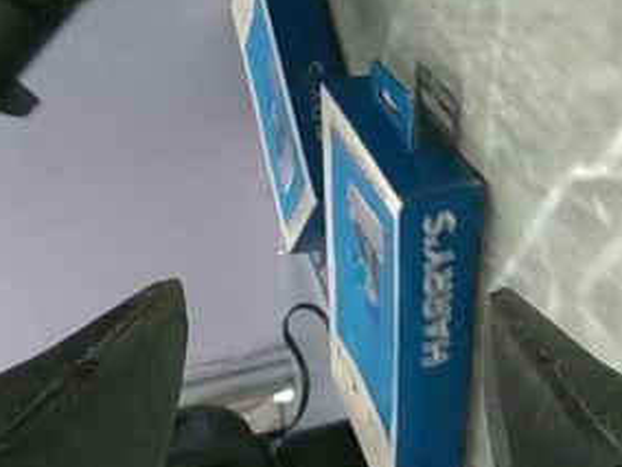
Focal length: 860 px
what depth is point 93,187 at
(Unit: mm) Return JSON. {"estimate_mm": 683}
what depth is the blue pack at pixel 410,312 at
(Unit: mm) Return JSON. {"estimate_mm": 356}
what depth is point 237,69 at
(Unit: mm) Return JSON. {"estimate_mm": 642}
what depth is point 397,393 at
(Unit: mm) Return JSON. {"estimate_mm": 381}
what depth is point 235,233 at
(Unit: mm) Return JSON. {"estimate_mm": 752}
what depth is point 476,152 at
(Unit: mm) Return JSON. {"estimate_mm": 334}
